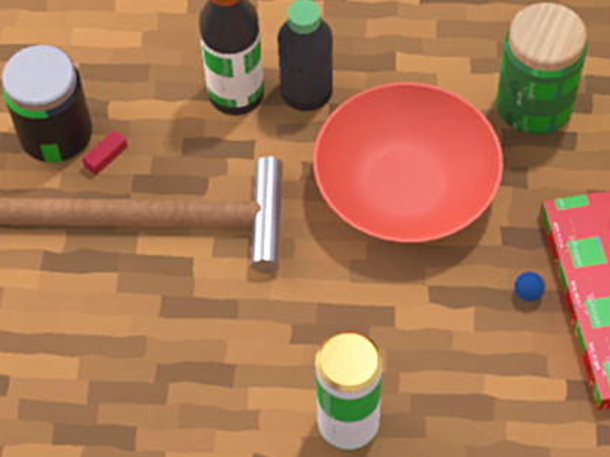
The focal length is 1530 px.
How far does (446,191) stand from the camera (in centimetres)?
144.6

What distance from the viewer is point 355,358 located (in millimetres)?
1221

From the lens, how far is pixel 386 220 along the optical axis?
1431 mm

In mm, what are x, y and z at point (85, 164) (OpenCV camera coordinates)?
(-211, -61, 1465)

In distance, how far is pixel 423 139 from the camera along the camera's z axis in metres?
1.47

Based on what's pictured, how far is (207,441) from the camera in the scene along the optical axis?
4.369 ft

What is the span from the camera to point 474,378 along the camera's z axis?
4.449 ft

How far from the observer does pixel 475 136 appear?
1.45 metres

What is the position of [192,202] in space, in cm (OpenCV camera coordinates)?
(-10.5, -2.4, 142.3)

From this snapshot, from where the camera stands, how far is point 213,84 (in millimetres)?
1465

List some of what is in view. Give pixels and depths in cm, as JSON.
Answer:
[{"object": "hammer", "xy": [138, 213], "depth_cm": 141.9}, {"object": "ball", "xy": [530, 286], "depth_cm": 137.1}]

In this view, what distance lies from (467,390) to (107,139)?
42.0 centimetres
